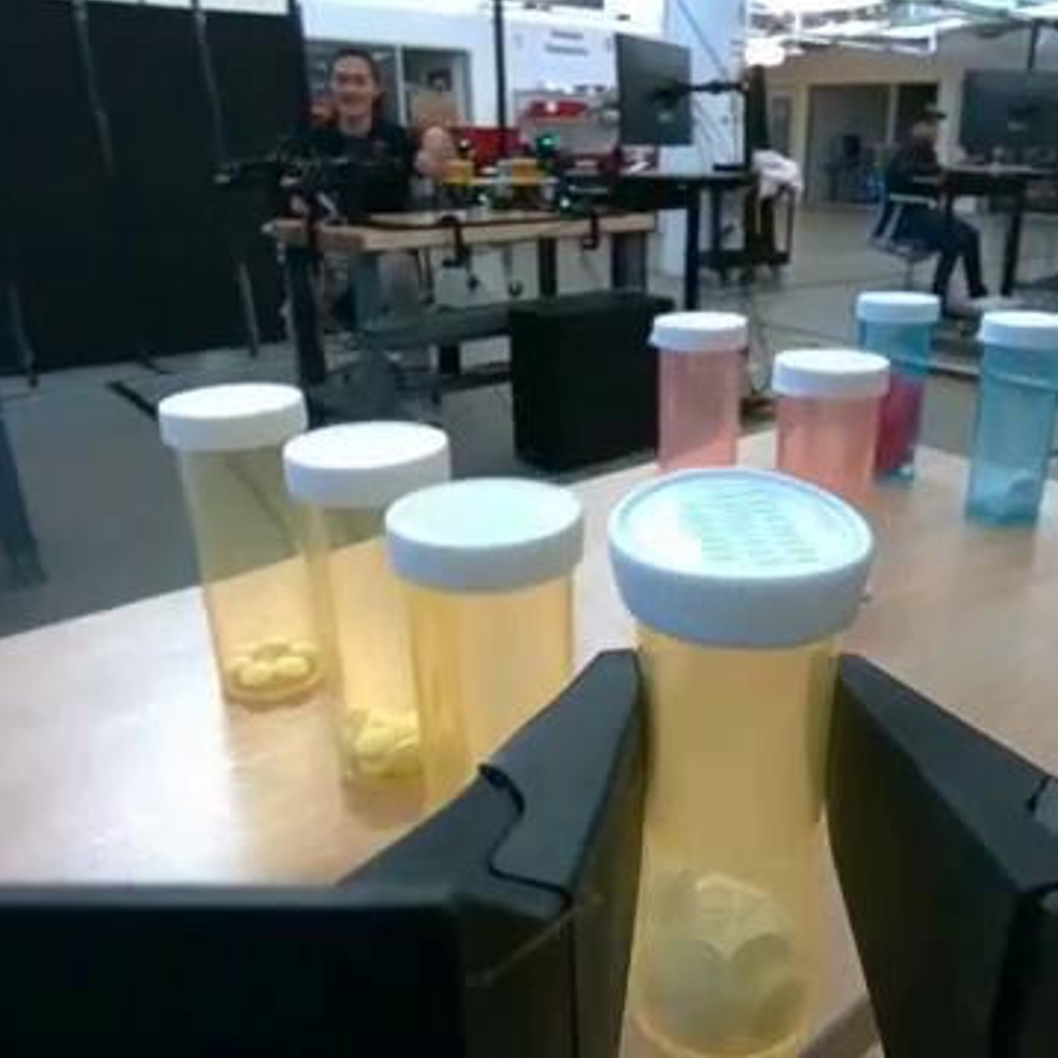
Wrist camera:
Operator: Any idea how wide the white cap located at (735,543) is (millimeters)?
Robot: 23 millimeters
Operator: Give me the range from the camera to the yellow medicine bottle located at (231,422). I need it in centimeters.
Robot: 17.3 centimeters
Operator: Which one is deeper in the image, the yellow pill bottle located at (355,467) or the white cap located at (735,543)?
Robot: The yellow pill bottle
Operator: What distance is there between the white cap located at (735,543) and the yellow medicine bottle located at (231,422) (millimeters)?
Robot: 122 millimeters
